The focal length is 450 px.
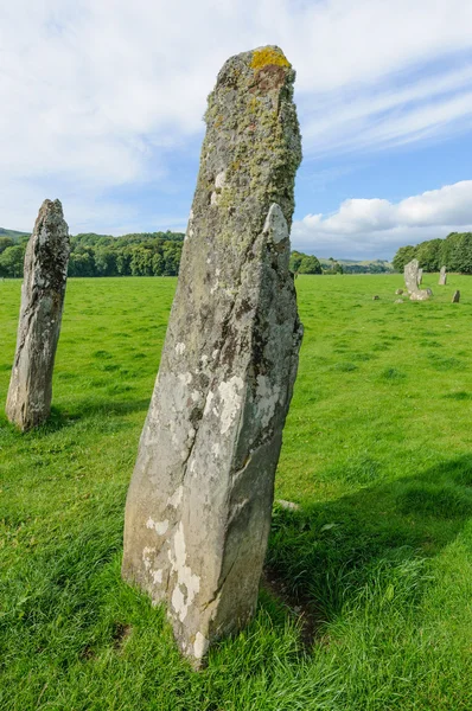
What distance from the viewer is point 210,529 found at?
3.60 meters

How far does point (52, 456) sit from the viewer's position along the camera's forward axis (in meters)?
8.10

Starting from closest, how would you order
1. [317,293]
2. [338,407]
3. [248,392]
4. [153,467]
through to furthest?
[248,392] → [153,467] → [338,407] → [317,293]

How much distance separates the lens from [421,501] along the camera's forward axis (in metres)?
6.39

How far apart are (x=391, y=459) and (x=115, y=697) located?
19.8ft

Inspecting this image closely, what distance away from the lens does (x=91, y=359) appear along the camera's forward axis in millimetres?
15859

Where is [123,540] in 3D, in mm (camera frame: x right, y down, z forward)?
(-1153, 1910, 4633)

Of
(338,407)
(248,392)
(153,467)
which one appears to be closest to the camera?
(248,392)

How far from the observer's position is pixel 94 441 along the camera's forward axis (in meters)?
8.91

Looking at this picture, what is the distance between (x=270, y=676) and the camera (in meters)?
3.54

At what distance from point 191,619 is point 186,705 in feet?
1.86

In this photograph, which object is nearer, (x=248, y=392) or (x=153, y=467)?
(x=248, y=392)

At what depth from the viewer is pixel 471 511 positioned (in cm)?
611

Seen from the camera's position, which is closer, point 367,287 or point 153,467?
point 153,467

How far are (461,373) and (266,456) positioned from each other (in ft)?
40.9

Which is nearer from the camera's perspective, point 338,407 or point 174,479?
point 174,479

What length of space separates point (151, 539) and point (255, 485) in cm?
129

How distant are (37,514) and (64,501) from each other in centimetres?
48

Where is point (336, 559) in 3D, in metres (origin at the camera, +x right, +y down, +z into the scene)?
(1.07, 2.19, 4.82)

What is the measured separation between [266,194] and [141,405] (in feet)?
27.4

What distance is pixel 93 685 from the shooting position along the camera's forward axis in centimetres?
344

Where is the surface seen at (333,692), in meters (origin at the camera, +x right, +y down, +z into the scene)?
(0.73, 2.53, 3.38)

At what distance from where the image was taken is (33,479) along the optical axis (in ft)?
23.6
